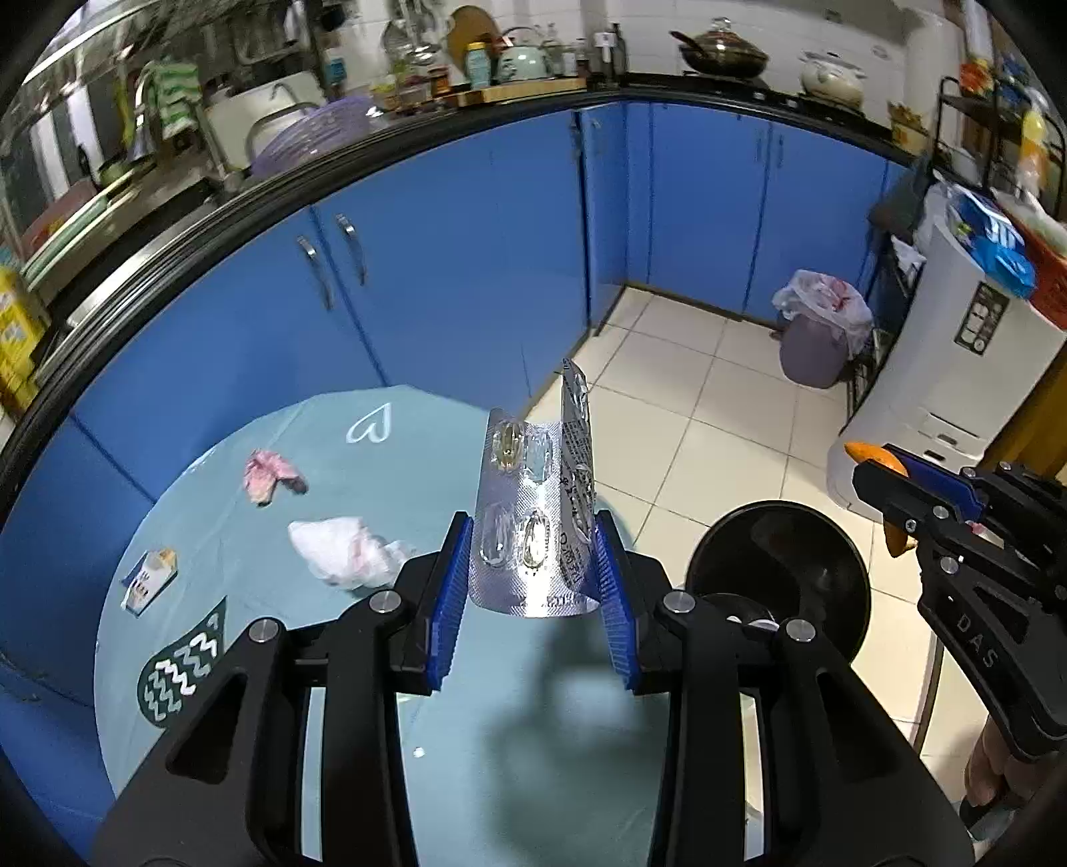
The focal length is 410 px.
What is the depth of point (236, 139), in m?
0.529
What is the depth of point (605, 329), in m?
1.374
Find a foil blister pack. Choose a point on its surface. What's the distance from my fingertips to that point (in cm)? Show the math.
Where the fingertips would meet: pixel (530, 537), depth: about 13.1 cm
Foil blister pack: pixel (531, 546), depth: about 11.6 cm
Ahead = object depth - fingertip depth = 11.6 - 13.1 = -1.5 cm
Right of the fingertips: about 0.0 cm
Down from the fingertips: about -0.1 cm
Straight-line distance = sqrt(ahead^2 + right^2 + down^2) = sqrt((-1.5)^2 + 0.0^2 + (-0.1)^2) = 1.5 cm
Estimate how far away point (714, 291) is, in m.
1.319
